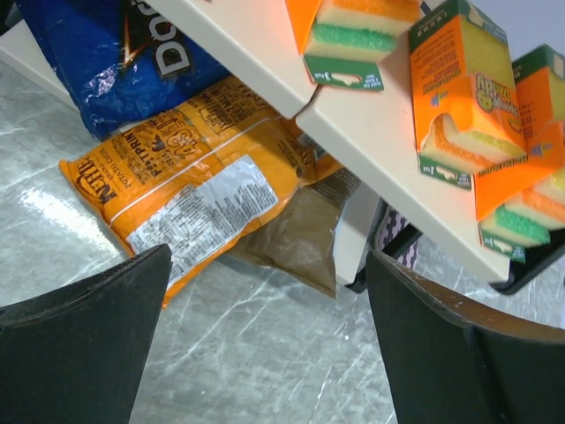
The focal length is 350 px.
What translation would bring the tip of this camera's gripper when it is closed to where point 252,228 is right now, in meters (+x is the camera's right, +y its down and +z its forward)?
(-0.024, -0.003, 0.216)

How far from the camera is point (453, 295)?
95 millimetres

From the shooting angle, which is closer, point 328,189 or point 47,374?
point 47,374

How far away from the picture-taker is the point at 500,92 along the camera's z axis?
25.6cm

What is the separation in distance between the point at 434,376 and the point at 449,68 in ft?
0.787

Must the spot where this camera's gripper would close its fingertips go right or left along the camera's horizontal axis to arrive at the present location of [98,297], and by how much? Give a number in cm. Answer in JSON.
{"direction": "left", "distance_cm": 4.3}

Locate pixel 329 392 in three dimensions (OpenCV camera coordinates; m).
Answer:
(0.064, 0.235, 0.453)

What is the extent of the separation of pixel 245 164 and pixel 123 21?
0.179m

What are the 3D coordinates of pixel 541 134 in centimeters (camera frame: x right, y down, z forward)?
(19.7, -6.0, 25.9)

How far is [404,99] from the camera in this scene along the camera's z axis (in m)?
0.270

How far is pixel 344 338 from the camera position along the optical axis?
0.482 meters

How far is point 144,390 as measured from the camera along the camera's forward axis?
343mm

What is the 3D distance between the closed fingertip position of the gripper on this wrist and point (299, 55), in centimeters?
13.8

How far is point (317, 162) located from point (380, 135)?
0.150 metres

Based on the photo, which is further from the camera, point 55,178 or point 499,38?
point 55,178

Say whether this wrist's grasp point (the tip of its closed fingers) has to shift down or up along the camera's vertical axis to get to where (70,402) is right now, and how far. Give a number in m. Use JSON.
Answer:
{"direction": "down", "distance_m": 0.027}

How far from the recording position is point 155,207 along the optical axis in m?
0.330

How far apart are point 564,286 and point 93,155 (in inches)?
41.74

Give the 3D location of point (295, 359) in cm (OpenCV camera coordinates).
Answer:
(1.8, 18.3, 43.6)

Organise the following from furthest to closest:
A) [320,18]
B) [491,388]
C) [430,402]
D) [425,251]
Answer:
[425,251] → [320,18] → [430,402] → [491,388]

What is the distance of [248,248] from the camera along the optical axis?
1.257 ft

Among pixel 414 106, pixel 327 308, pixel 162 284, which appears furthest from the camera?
pixel 327 308

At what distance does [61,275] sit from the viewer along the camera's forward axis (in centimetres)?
32.5

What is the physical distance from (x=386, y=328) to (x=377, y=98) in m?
0.185

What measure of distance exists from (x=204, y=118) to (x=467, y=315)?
0.325 m

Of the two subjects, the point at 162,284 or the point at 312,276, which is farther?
the point at 312,276

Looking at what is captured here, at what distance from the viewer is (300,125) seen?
0.232m
